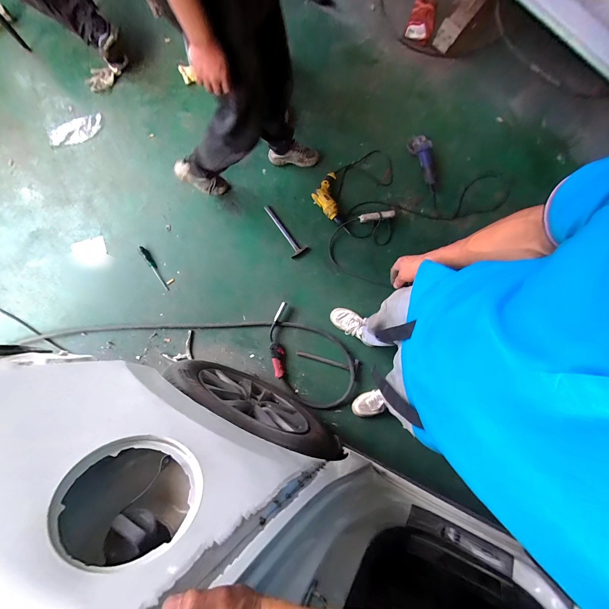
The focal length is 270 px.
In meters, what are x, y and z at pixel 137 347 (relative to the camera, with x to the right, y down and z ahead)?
(-0.824, 0.214, 1.343)

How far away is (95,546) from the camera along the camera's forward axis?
0.380 metres

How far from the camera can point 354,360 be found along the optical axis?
1327 millimetres

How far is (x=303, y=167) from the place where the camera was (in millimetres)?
1504

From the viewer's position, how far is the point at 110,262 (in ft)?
4.602

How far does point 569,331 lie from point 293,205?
141.8 cm

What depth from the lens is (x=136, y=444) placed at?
0.462 metres

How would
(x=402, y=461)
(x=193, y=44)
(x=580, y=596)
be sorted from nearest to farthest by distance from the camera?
(x=580, y=596)
(x=193, y=44)
(x=402, y=461)

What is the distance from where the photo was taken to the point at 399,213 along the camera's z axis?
1394mm

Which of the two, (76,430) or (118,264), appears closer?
(76,430)

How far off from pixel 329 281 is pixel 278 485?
1.013 m

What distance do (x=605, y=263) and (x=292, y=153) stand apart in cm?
149.1

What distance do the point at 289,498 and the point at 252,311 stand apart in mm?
979

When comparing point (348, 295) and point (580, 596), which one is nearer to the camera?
point (580, 596)

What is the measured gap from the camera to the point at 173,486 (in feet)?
1.611

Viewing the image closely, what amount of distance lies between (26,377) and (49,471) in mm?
225

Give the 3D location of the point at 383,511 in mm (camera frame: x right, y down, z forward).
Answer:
(253, 664, 870)

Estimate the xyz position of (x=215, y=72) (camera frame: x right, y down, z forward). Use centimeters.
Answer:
(-23.0, -60.2, 70.6)

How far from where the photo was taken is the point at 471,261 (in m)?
0.489

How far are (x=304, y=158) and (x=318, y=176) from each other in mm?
117

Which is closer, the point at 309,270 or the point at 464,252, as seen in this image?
the point at 464,252

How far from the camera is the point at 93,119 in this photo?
1643 mm

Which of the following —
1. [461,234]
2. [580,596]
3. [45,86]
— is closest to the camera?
[580,596]
